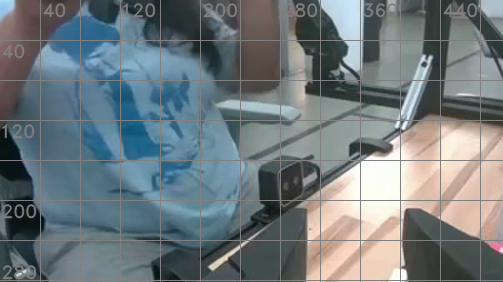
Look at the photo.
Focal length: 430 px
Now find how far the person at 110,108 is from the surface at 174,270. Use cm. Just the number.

26.7

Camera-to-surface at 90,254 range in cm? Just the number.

57.7

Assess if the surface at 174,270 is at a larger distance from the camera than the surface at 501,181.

Nope

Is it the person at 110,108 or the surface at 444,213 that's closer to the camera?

surface at 444,213

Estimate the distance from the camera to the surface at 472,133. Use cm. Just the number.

65.9

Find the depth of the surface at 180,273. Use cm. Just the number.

37.5

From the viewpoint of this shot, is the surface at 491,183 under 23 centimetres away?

Nope

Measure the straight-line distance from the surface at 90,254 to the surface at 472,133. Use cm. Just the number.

58.9

